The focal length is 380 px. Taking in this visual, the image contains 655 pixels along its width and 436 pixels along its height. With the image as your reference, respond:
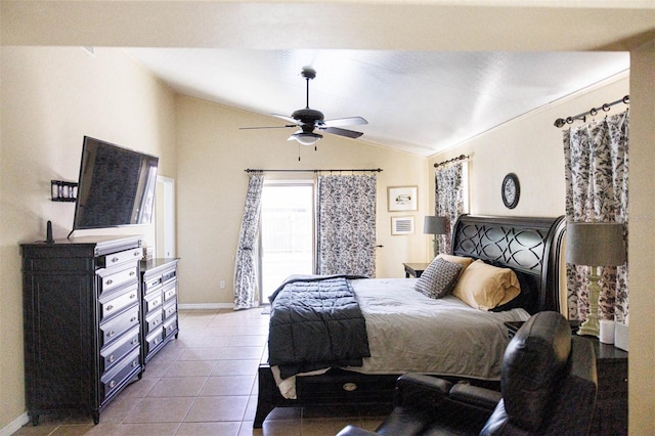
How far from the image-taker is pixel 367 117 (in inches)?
188

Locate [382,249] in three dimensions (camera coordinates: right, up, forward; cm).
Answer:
(91, -52, 626)

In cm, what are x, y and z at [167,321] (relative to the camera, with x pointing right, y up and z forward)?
(-183, -119, 432)

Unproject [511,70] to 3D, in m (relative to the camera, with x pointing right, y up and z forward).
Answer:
(1.29, 1.04, 2.65)

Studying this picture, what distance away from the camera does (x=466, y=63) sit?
2.70 metres

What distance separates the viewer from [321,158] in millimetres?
6188

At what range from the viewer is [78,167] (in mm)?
3471

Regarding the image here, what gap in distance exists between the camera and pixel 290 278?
173 inches

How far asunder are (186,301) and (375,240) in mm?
3189

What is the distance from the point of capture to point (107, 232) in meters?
4.03

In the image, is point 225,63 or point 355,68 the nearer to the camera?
point 355,68

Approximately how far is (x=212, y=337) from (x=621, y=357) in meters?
4.09

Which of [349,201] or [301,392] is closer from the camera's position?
[301,392]

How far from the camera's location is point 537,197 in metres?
3.34

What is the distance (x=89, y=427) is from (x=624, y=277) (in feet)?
12.4

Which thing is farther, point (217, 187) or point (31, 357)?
point (217, 187)

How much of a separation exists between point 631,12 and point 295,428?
2.98m

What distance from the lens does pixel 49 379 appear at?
9.07 feet

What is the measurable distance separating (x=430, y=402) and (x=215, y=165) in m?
5.04

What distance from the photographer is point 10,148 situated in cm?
269

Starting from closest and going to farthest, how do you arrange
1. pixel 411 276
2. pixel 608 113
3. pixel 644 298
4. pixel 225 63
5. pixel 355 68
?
pixel 644 298, pixel 608 113, pixel 355 68, pixel 225 63, pixel 411 276

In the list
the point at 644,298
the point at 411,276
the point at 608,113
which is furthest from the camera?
the point at 411,276

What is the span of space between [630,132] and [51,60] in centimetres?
408
